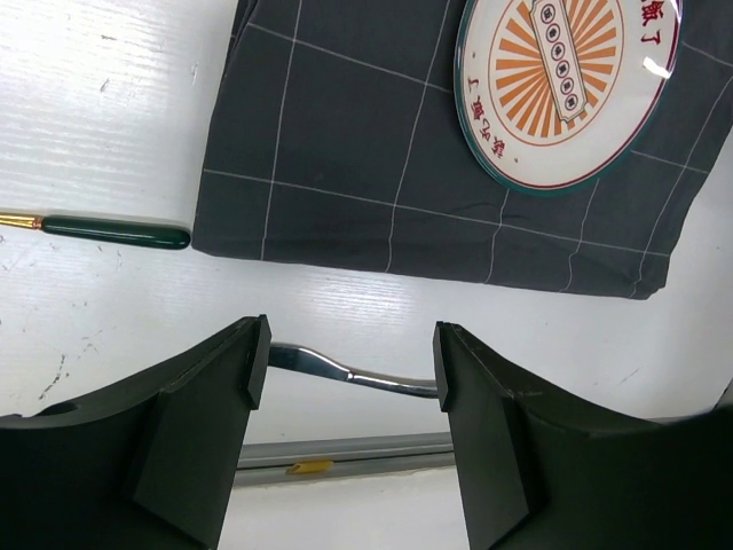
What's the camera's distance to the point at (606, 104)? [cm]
About 36.9cm.

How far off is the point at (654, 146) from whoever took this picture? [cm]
About 41.2cm.

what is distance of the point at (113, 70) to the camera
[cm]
About 25.3cm.

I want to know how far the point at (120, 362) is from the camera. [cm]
About 32.6cm.

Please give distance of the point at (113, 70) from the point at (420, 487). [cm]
About 47.2cm.

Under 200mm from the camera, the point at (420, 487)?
No.

